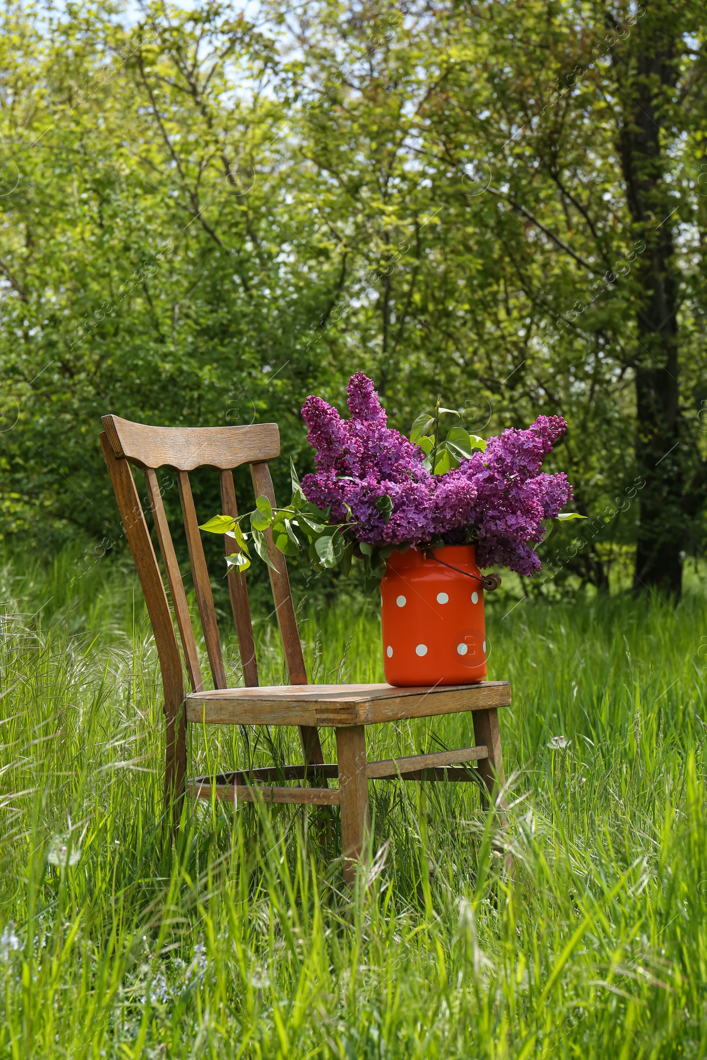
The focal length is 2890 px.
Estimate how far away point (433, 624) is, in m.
5.005
